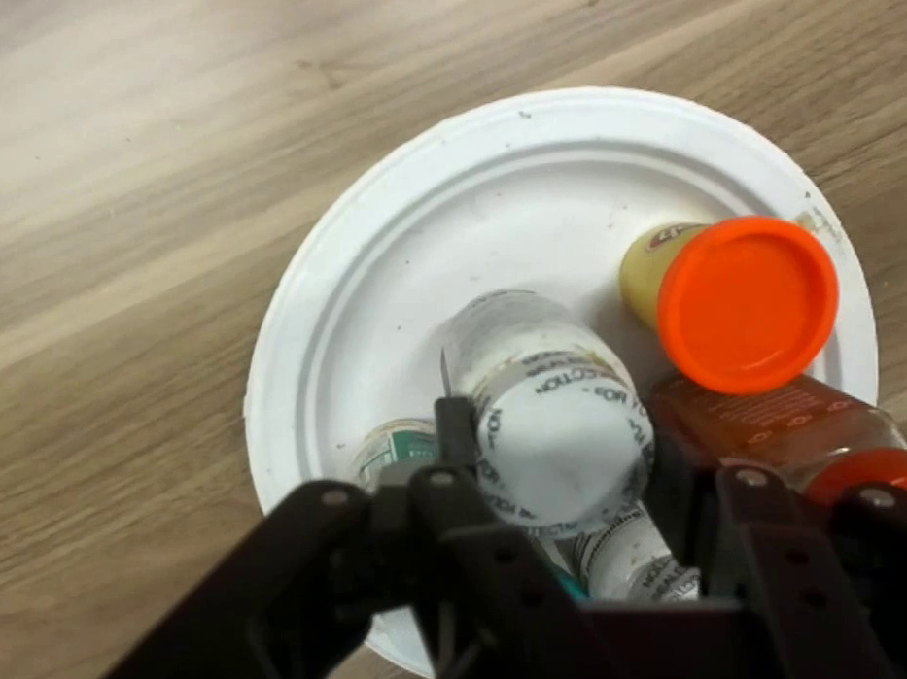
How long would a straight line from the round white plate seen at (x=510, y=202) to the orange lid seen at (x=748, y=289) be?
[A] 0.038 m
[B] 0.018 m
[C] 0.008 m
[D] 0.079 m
[D] 0.079 m
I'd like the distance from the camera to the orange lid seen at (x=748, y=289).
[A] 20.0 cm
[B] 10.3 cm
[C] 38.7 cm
[A] 20.0 cm
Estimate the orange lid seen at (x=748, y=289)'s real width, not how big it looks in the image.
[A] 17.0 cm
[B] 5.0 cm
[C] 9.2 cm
[B] 5.0 cm
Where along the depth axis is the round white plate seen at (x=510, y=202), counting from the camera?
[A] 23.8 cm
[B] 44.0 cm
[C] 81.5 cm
[A] 23.8 cm
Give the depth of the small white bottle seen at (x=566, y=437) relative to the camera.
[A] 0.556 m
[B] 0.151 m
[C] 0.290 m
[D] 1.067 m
[B] 0.151 m
